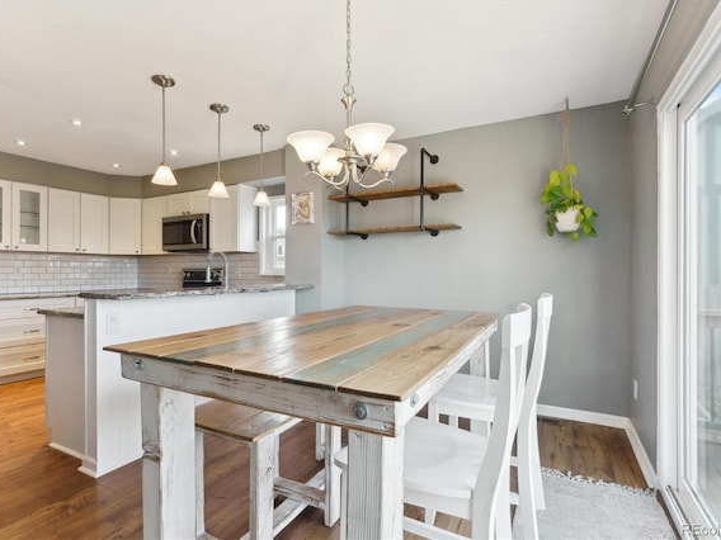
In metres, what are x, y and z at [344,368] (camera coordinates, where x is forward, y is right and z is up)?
(1.03, -0.04, -0.27)

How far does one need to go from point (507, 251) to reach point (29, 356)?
16.0 feet

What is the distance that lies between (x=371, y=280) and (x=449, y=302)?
2.63 feet

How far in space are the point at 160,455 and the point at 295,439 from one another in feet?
4.89

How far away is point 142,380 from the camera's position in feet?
3.89

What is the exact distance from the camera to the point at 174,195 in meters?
4.72

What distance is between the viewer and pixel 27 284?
4.38m

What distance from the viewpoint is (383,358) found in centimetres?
115

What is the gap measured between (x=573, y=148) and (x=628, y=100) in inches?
17.4

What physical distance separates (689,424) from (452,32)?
2264 millimetres

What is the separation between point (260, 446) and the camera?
54.8 inches

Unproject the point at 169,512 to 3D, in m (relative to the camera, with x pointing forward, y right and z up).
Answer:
(1.25, -0.63, -0.80)

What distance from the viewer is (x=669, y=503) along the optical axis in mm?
1806

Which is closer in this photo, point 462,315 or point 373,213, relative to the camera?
point 462,315

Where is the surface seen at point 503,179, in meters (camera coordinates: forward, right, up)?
(3.15, 1.18, 0.75)

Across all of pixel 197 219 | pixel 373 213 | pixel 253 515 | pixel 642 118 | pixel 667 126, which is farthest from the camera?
pixel 197 219

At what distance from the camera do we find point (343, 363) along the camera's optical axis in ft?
3.56

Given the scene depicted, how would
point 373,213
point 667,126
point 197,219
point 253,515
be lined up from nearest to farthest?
point 253,515 < point 667,126 < point 373,213 < point 197,219

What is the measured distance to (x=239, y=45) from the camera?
2.11m

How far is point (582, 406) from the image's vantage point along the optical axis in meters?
2.90

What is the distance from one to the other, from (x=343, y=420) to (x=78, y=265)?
537cm

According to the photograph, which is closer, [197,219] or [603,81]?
[603,81]

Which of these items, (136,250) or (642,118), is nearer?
(642,118)
